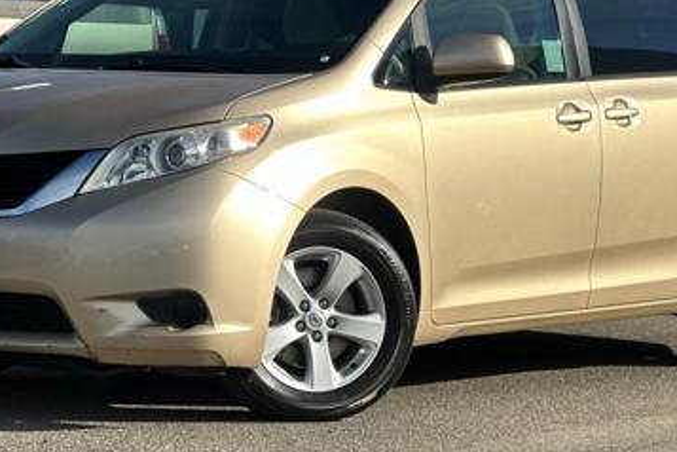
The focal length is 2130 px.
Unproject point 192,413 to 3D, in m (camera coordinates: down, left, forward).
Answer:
(0.65, 0.50, 7.38)

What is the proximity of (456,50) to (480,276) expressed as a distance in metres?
0.85

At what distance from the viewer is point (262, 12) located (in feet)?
25.9

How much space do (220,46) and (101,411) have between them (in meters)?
1.38

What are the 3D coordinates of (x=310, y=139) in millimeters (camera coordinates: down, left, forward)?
(-286, 94, 7077)

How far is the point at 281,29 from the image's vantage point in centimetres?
775

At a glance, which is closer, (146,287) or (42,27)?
(146,287)

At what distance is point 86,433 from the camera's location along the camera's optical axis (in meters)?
6.94

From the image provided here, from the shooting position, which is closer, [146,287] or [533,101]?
[146,287]

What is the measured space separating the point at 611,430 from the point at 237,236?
158cm

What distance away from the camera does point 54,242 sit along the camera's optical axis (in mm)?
6720

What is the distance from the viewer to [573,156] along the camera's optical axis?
8.12 meters

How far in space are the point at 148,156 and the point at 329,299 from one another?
33.5 inches

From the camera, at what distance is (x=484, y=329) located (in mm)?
7928

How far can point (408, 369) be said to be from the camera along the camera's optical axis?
878 cm

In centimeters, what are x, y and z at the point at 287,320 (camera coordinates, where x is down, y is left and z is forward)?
(31, 17, 714)

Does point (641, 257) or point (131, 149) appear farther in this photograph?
point (641, 257)

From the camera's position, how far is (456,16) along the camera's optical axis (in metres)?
7.93

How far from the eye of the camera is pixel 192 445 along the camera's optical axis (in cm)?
679

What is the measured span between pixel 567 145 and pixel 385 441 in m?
1.65

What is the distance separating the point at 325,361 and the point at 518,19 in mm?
1743
